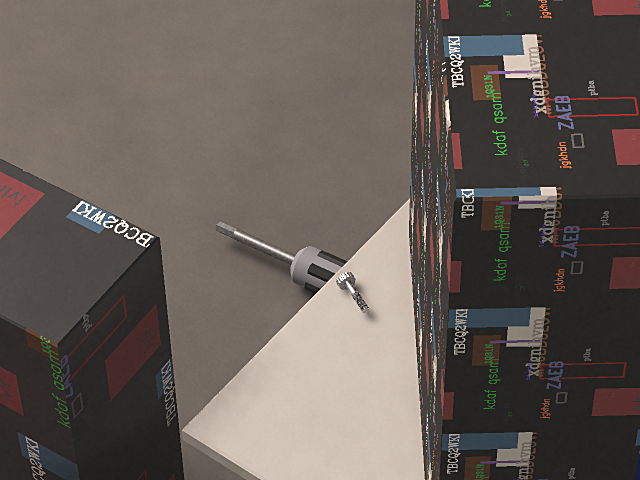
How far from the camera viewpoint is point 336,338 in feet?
2.689

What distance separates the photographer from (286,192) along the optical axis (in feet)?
3.405

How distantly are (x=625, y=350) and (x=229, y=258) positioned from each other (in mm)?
397

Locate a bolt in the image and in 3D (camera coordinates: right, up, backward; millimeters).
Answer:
[348, 284], at (11, -17, -831)

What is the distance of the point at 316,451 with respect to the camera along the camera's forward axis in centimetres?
78.5

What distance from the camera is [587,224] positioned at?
595 mm

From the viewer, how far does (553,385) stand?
2.130ft

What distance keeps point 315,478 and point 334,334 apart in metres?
0.067

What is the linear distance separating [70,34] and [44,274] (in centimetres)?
35.1

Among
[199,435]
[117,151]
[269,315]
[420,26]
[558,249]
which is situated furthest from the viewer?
[117,151]

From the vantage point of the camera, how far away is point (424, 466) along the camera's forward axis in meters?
0.775

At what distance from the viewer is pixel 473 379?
2.120 ft

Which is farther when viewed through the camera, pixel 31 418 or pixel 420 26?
pixel 31 418

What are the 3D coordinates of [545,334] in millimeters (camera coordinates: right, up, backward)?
(66, -28, -631)

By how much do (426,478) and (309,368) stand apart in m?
0.072

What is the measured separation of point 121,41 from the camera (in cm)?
110.9

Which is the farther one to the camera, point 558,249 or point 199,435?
point 199,435

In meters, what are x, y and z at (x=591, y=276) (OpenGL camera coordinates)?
(0.077, -0.010, -0.612)
